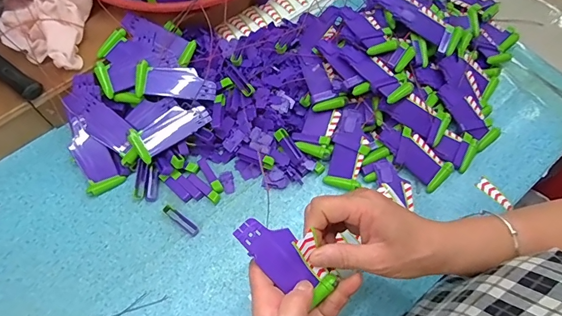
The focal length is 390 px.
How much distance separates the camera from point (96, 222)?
0.430 meters

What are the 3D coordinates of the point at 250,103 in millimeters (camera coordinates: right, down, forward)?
(-36, -65, 455)

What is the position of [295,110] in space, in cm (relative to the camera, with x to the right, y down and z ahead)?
(1.7, -5.9, 47.9)

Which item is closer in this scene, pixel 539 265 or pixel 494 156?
pixel 539 265

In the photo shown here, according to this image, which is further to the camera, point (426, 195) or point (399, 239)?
point (426, 195)

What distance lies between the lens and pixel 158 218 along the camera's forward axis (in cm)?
43.4

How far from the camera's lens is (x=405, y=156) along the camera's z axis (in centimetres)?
45.7

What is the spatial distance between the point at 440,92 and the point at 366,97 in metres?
0.100

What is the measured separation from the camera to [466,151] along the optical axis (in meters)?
0.473

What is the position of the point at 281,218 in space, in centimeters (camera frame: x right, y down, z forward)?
(-0.1, 6.9, 44.2)

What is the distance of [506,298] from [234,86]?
0.339 m

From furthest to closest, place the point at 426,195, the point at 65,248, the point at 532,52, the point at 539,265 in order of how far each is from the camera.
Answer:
the point at 532,52 → the point at 426,195 → the point at 65,248 → the point at 539,265

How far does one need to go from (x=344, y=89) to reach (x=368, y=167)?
9.6cm

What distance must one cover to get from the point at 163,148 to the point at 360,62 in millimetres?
250

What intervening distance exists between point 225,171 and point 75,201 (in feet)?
0.569

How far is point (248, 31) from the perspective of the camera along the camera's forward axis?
1.727 feet

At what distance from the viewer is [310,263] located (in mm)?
316

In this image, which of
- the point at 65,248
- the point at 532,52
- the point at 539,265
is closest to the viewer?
the point at 539,265

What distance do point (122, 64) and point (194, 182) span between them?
16.0cm

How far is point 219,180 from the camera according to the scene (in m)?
0.451

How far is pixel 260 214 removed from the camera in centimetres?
44.2

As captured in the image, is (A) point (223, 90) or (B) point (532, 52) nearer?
(A) point (223, 90)

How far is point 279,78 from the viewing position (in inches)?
18.77
